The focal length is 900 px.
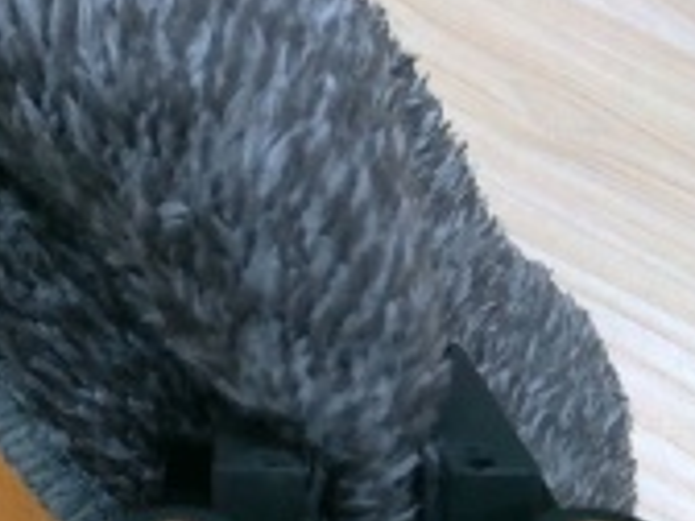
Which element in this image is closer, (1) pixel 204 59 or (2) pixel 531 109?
(1) pixel 204 59

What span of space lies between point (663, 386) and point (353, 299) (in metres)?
0.18

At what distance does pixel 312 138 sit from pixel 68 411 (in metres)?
0.03

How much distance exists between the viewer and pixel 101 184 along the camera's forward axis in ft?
0.24

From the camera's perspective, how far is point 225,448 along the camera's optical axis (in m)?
0.07

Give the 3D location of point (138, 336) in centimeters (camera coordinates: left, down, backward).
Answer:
(1.9, 0.7, -8.0)

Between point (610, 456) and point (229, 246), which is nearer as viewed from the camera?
point (229, 246)

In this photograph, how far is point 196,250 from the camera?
2.90 inches

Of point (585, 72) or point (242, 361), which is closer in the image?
point (242, 361)

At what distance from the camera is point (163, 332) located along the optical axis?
7.6 centimetres

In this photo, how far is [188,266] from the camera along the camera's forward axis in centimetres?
7.4

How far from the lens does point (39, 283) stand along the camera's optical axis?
79 mm

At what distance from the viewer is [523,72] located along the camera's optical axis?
0.942 ft

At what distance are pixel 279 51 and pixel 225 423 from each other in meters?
0.03

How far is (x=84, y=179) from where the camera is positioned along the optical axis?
0.07m

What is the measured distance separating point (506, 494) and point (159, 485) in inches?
1.24

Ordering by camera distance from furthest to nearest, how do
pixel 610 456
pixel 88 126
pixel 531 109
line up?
pixel 531 109, pixel 610 456, pixel 88 126

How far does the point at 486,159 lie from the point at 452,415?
18.9cm

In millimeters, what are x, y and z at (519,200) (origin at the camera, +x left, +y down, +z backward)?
(-47, -16, -258)

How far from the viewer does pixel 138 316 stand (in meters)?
0.08

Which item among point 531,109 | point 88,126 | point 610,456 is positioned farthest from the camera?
point 531,109

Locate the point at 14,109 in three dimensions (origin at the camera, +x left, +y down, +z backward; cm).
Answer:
(2.7, -1.2, -7.1)

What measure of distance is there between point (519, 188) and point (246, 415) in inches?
7.65
